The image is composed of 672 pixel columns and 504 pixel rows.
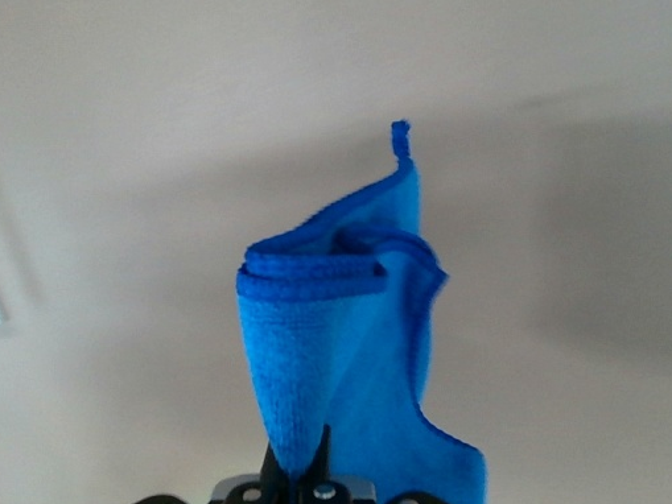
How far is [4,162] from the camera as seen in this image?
58.7 cm

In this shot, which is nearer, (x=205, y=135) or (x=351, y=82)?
(x=351, y=82)

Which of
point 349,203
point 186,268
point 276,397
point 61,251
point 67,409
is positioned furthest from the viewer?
point 67,409

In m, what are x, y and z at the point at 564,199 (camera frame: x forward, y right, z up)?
(0.326, 0.146, 0.033)

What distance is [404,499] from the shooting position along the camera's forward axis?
0.110m

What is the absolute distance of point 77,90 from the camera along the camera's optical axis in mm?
490

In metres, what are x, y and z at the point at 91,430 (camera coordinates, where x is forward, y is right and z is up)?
(0.719, -0.350, -0.256)

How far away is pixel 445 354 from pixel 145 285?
32.7 centimetres

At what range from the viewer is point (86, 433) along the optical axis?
72.8cm

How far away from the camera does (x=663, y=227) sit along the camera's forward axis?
0.305 metres

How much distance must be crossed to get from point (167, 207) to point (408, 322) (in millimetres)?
378

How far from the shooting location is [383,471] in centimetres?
16.6

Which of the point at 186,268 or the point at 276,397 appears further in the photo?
the point at 186,268

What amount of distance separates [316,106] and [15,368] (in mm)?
667

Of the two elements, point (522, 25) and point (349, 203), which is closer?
point (349, 203)

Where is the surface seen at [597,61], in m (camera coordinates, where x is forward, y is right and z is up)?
(0.292, 0.149, 0.109)

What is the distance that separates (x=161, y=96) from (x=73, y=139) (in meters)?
0.137

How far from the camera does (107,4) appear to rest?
436 mm

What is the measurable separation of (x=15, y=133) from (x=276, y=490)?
1.914 ft

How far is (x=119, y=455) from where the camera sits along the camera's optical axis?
2.321 ft

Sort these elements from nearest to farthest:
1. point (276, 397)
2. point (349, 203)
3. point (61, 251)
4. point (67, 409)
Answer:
1. point (276, 397)
2. point (349, 203)
3. point (61, 251)
4. point (67, 409)

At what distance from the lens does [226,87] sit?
41.0 cm

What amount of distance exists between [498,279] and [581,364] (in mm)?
84
